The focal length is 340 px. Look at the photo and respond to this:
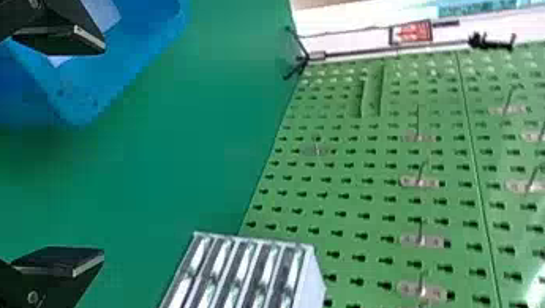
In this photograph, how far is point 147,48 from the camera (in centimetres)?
36.2

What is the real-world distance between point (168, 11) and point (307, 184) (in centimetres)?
54.7

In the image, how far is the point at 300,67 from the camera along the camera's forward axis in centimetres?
107.6

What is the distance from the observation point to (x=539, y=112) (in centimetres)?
82.5

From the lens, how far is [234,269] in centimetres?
55.0

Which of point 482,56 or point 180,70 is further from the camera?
point 482,56

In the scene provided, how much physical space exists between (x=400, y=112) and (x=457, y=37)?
22.82 inches

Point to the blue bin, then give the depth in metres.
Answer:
(149,54), 0.362 metres

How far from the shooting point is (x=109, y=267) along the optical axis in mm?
444

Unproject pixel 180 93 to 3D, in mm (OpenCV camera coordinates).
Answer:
(-156, -102, 572)

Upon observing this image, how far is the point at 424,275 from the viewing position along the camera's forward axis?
24.56 inches

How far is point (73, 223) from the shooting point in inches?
15.39

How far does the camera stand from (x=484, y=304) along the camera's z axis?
57.3 centimetres

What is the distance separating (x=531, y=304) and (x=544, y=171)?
0.296 meters

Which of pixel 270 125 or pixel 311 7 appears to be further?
pixel 311 7

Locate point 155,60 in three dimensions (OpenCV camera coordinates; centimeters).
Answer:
(-17.9, -14.2, 51.0)

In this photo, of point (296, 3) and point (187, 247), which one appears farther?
point (296, 3)

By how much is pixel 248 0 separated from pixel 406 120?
0.508m
